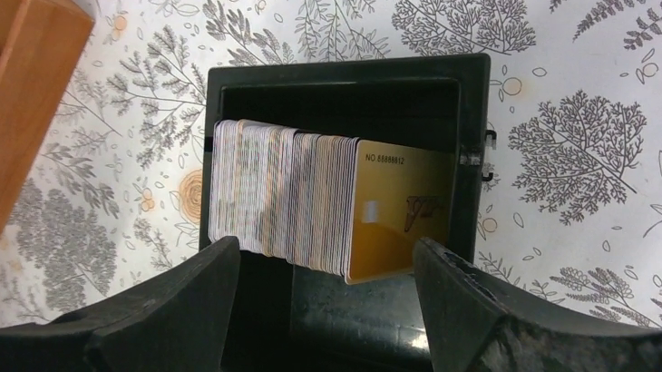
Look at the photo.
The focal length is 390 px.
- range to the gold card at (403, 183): 16.5 centimeters
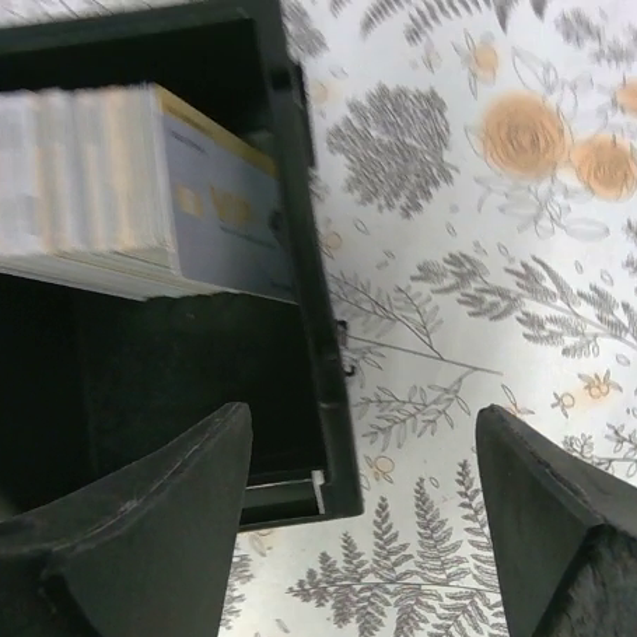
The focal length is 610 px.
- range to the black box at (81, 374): 25.4 centimeters
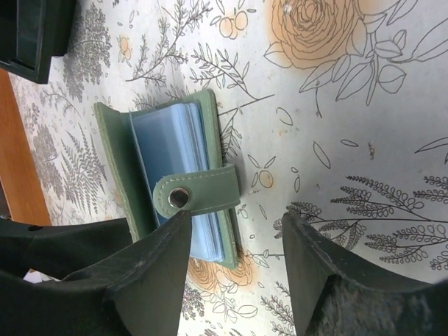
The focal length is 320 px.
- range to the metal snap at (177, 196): 15.7 centimeters
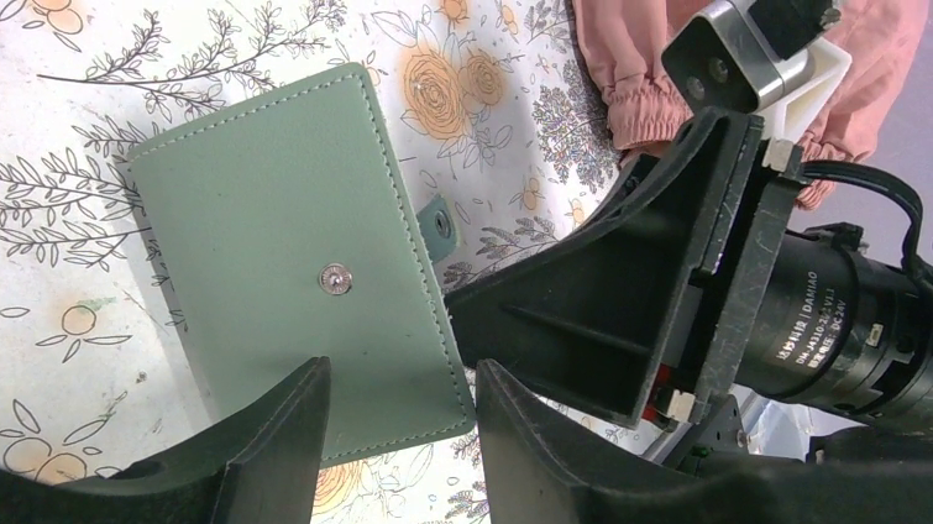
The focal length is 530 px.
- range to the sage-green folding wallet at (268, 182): 14.3 centimeters
